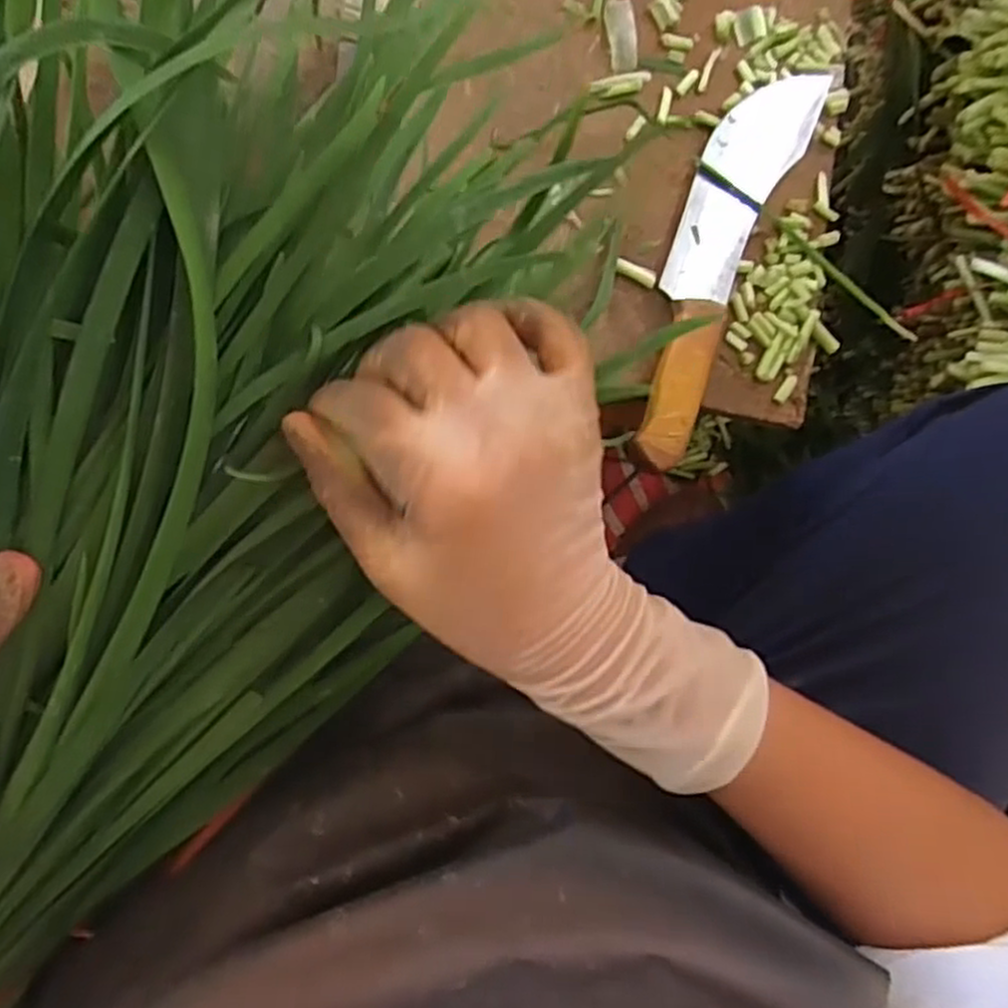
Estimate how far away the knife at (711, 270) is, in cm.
49.1
